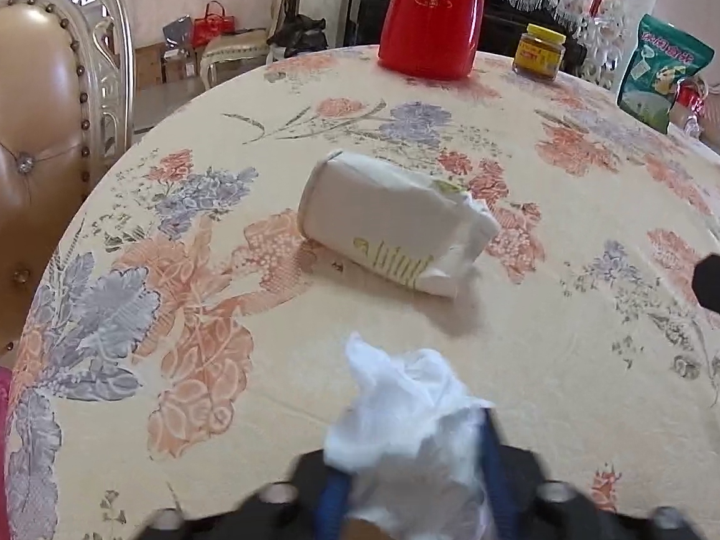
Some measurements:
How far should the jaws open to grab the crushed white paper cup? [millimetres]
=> about 52 millimetres
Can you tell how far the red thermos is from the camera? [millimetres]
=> about 362 millimetres
